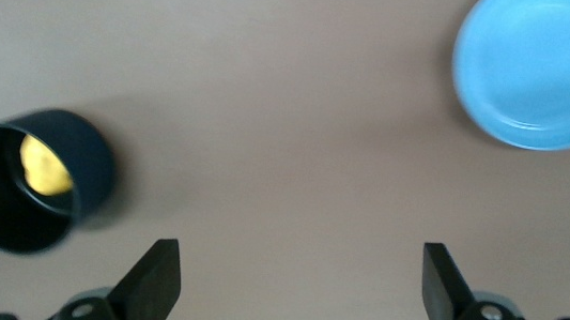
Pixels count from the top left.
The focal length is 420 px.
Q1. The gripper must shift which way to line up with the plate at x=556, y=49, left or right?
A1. right

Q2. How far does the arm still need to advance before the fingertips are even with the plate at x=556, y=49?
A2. 29.5 centimeters

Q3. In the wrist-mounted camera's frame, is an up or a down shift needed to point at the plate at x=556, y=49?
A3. up

